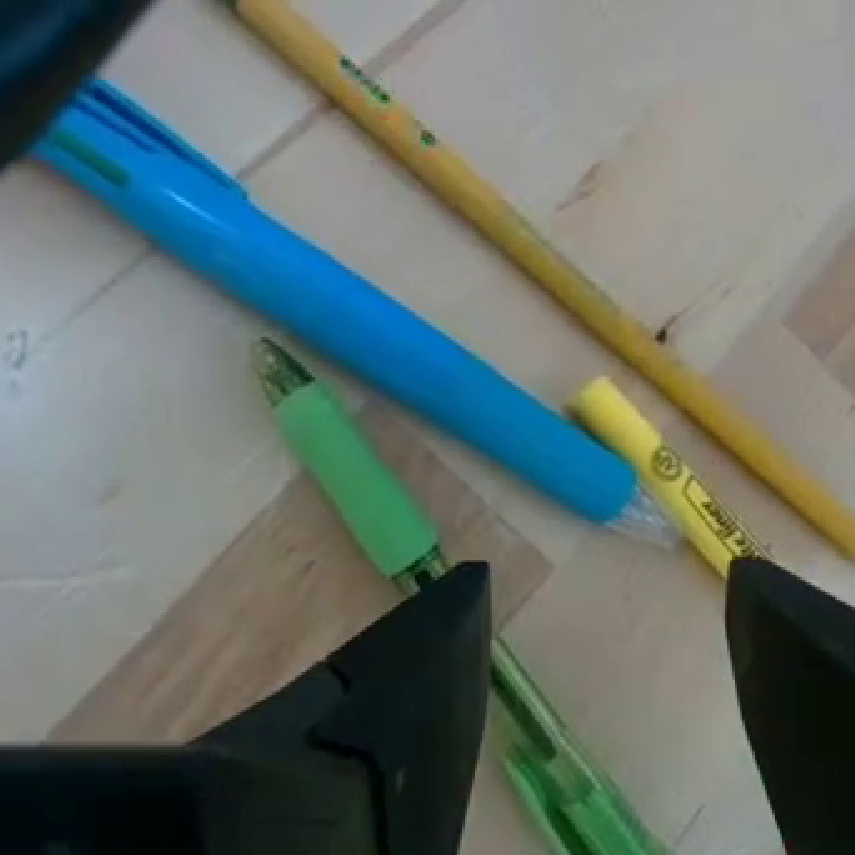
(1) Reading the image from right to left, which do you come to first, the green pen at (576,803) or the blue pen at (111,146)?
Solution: the green pen
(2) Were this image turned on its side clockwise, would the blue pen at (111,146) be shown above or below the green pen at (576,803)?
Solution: above
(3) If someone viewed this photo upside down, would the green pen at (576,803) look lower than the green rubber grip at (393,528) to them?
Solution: no
